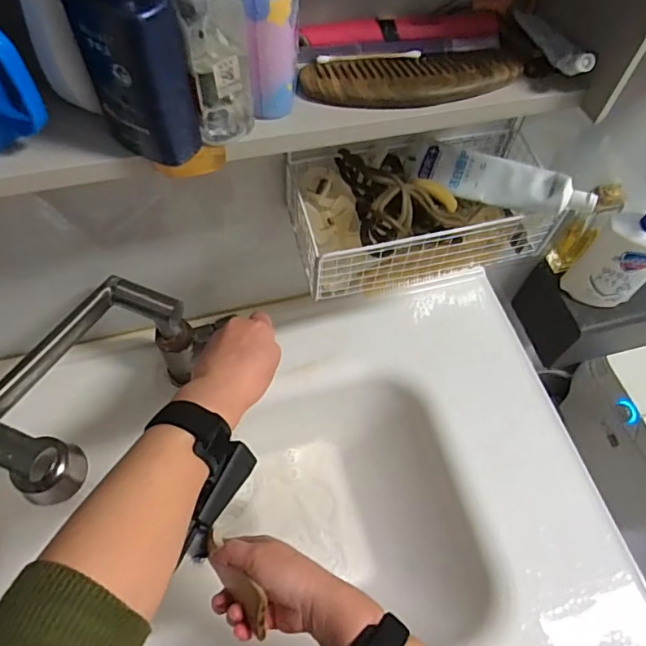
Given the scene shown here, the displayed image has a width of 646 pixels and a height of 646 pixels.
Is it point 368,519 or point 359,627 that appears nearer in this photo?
point 359,627

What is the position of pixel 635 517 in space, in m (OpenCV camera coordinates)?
(0.676, 0.422, 1.104)

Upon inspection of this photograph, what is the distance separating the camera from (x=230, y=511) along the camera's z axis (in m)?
0.66

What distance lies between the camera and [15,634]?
23.9cm

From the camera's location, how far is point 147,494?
1.020 feet

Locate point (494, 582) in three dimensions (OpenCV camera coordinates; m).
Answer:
(0.175, 0.265, 0.521)

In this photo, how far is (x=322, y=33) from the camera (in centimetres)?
35.7

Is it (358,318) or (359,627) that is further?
(358,318)

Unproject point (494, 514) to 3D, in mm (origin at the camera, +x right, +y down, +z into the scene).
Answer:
(183, 205, 547)

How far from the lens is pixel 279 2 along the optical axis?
0.26 metres

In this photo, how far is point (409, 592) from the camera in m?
0.59

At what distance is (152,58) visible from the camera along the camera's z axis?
0.24 m

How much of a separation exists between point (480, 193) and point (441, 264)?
6.9 centimetres

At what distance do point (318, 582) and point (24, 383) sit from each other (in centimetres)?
29.0

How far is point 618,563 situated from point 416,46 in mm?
521

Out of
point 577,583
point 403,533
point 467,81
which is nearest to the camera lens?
point 467,81

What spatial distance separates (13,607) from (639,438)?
1.11 metres

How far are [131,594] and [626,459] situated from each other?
43.04 inches

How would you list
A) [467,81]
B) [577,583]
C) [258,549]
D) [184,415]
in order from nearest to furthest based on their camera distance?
[467,81] < [184,415] < [258,549] < [577,583]

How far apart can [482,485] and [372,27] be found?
1.508ft

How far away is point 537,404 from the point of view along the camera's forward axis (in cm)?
60.1

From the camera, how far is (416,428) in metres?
0.62

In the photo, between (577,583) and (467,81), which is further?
(577,583)
